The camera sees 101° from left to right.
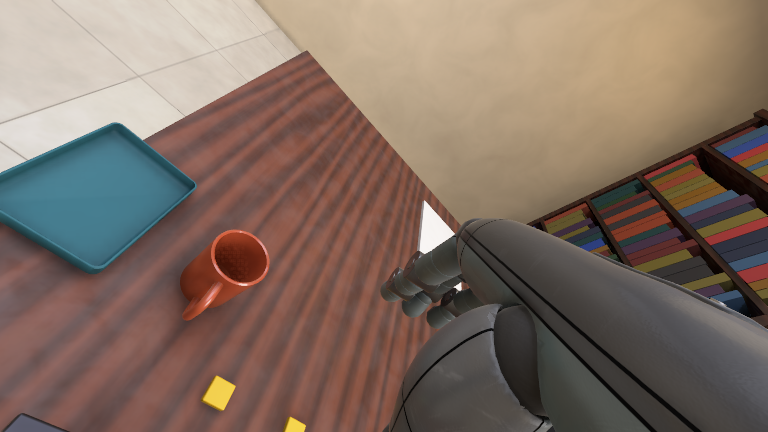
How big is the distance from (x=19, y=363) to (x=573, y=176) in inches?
133.60

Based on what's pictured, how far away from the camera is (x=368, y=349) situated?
0.623 metres

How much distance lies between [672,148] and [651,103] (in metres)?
0.478

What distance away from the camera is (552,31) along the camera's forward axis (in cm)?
231.0

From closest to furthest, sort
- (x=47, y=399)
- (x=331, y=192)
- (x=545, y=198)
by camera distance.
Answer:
1. (x=47, y=399)
2. (x=331, y=192)
3. (x=545, y=198)

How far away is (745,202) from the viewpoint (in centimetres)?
180.1

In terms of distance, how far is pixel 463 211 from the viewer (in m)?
3.355

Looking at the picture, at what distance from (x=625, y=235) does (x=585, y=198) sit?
1.827ft

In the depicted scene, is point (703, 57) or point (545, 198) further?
point (545, 198)

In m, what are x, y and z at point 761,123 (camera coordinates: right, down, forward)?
(2.470, -0.605, 2.101)

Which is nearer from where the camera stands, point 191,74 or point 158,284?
point 158,284

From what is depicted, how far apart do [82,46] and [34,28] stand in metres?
0.130

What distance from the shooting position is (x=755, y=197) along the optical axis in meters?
1.940

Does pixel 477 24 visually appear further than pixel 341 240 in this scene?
Yes

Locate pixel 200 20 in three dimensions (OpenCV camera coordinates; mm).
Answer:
(-1078, -1149, 1886)

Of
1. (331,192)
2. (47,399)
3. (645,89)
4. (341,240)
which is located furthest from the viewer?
(645,89)

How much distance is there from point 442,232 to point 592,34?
2.180 meters

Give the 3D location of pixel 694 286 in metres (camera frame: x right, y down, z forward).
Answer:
(1.639, 0.372, 1.695)

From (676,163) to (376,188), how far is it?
2.481m

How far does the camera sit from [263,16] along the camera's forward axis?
2.472 meters

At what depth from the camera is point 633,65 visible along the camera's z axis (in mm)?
2357

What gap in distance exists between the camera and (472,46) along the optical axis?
2444mm

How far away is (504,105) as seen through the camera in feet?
8.737
